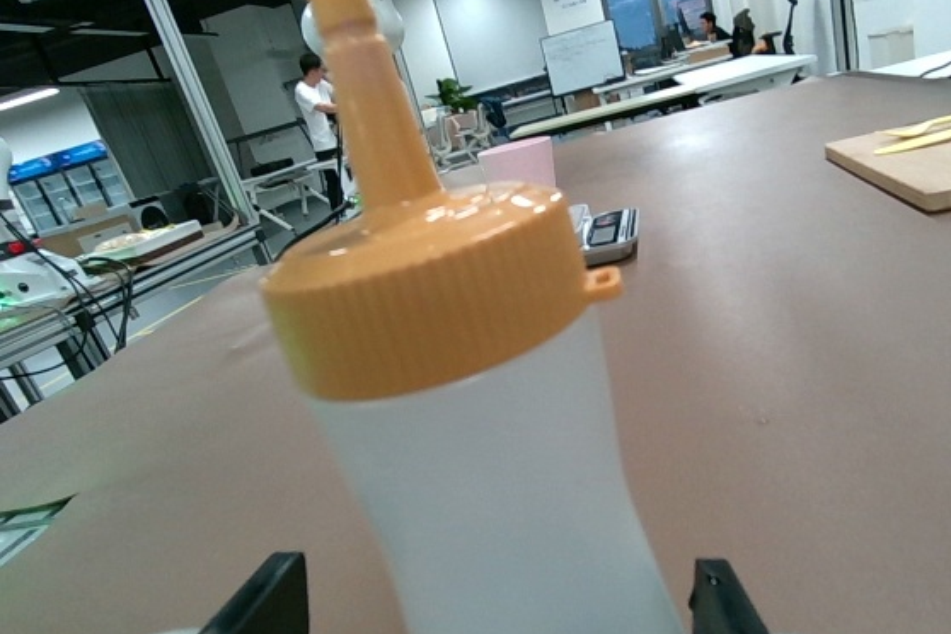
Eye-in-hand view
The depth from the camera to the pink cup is twenty-five inches.
